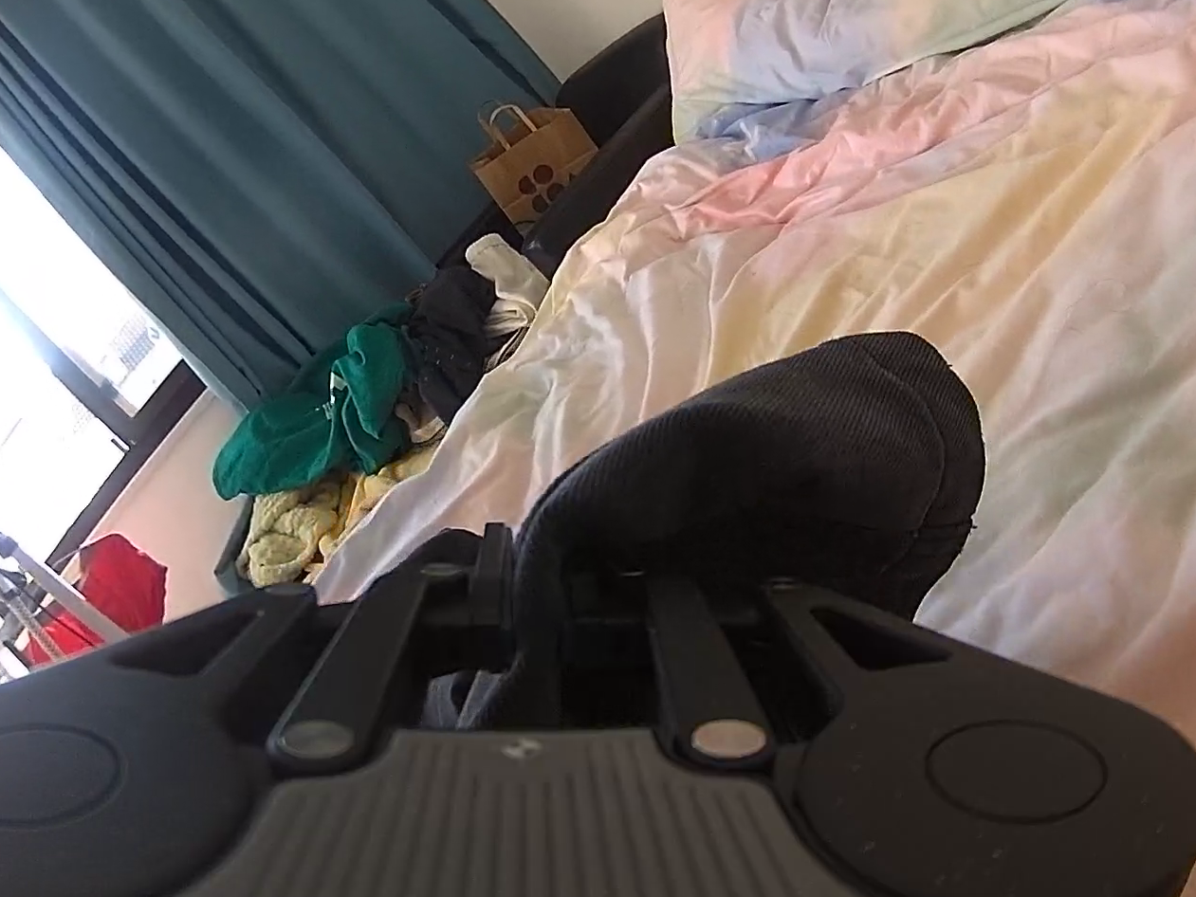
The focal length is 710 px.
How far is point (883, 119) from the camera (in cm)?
54.9
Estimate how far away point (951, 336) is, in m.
0.35
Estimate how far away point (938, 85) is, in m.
0.53
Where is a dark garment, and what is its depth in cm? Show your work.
Position in the image: (447, 335)
Edges: (408, 339), (489, 348)
Size in the image = √((489 − 408)² + (348 − 339)²) = 81 px
Physical size ≈ 16.8 cm
Depth = focal length × physical size ÷ size in the image = 710 × 16.8 ÷ 81 = 147.3 cm
